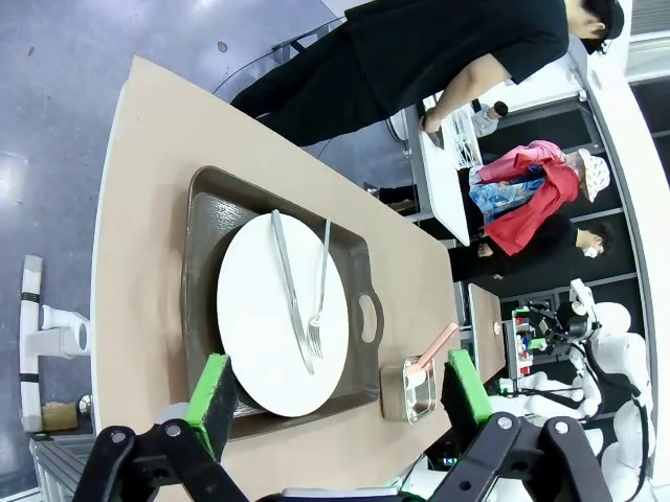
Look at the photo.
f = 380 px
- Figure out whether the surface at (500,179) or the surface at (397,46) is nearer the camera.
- The surface at (397,46) is nearer the lens.
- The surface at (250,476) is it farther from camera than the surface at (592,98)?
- no
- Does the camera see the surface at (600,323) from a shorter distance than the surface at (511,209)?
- yes
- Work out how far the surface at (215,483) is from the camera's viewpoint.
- Its depth is about 78 millimeters.
